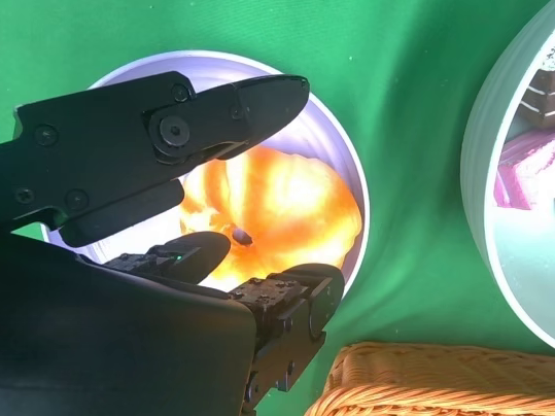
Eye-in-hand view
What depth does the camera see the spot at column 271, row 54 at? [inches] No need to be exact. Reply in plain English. 9 inches from the camera.
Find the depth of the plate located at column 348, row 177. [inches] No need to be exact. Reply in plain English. Roughly 9 inches.
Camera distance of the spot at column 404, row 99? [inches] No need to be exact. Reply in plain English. Maybe 9 inches.
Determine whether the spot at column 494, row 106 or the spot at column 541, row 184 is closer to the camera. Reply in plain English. The spot at column 494, row 106 is the nearer one.
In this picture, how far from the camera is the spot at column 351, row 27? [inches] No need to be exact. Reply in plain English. Somewhere near 9 inches.
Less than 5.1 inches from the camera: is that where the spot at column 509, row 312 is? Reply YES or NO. NO
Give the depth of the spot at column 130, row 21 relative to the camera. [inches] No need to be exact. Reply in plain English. 9 inches, roughly.
